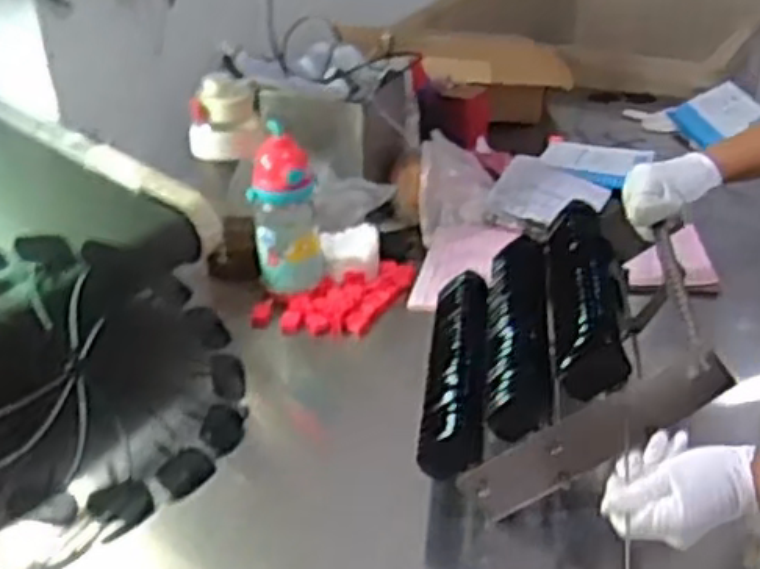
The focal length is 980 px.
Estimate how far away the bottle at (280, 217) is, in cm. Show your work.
Endpoints: (270, 118), (295, 294)
True span ≈ 21.6 cm
Apparent span = √((295 - 270)² + (294 - 118)²) = 178 px
Depth = focal length × true span / apparent span = 980 × 21.6 / 178 = 118.9 cm
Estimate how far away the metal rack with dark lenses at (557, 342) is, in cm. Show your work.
Endpoints: (417, 449), (689, 297)
True span ≈ 30.5 cm
Apparent span = √((689 - 417)² + (449 - 297)²) = 312 px
Depth = focal length × true span / apparent span = 980 × 30.5 / 312 = 95.8 cm
